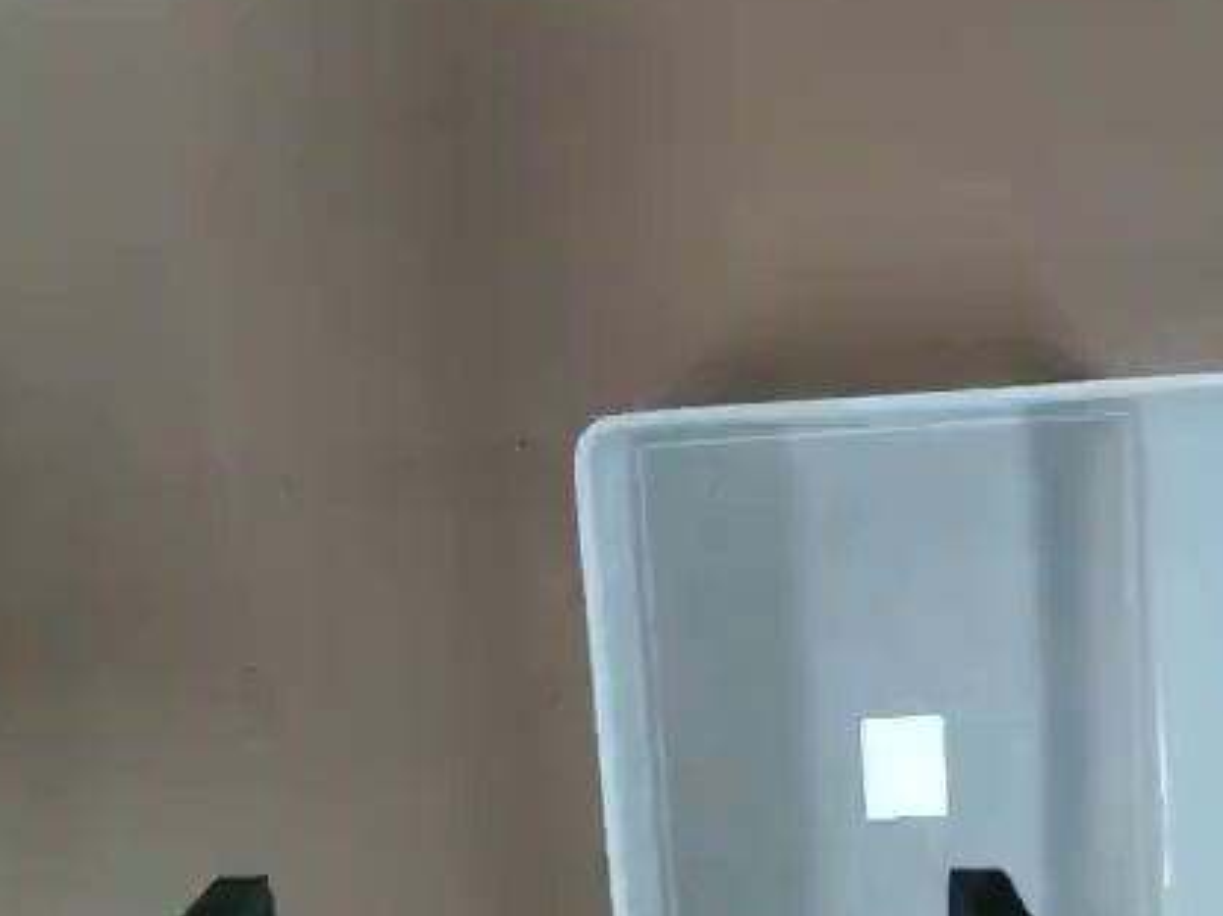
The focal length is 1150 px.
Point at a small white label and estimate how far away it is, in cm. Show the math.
Pixel: (906, 761)
Opposite edges: (901, 716), (906, 816)
Size in the image = sqrt((906 - 901)^2 + (816 - 716)^2) = 100 px
Real size: about 4.4 cm
Depth = focal length * real size / size in the image = 1150 * 4.4 / 100 = 50.6 cm
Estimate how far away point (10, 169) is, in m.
0.477
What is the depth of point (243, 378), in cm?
48.4
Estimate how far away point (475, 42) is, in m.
0.470
